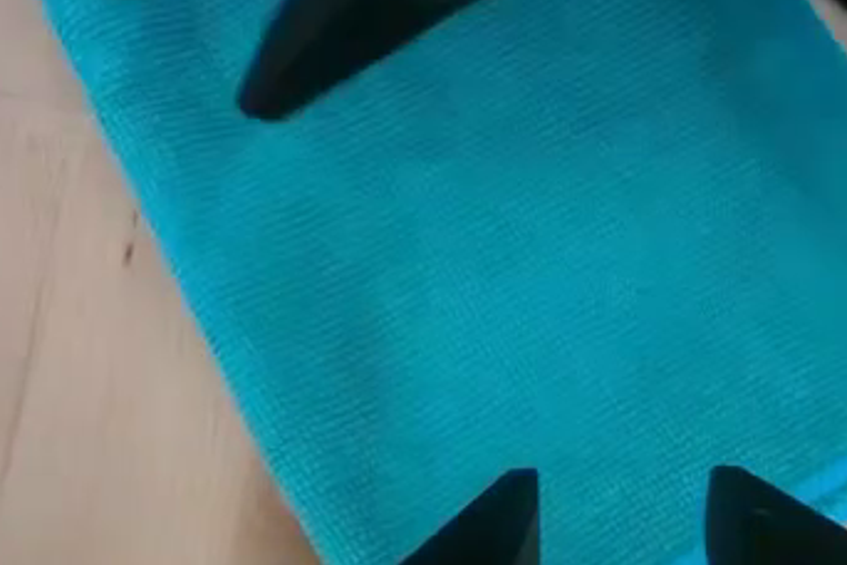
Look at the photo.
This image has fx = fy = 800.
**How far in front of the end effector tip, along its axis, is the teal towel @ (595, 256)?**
Approx. 7 cm.

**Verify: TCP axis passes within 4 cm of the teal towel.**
Yes.

